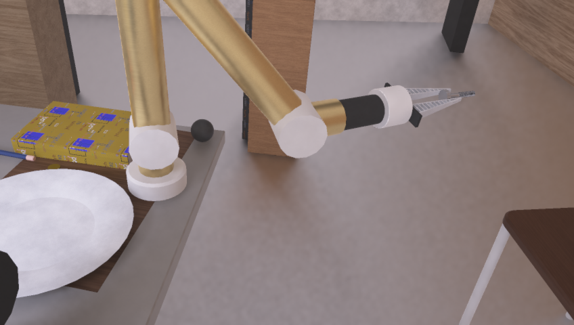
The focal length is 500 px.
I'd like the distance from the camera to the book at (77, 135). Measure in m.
It's about 0.865 m away.
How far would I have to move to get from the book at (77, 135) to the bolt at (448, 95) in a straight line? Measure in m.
Somewhere around 0.644 m.
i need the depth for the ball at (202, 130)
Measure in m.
Somewhere near 0.905 m.
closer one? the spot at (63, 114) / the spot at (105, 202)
The closer one is the spot at (105, 202).
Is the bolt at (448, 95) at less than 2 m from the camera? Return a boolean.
True
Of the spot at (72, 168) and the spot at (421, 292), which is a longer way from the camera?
The farther one is the spot at (421, 292).
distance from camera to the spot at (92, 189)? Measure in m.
About 0.779 m.
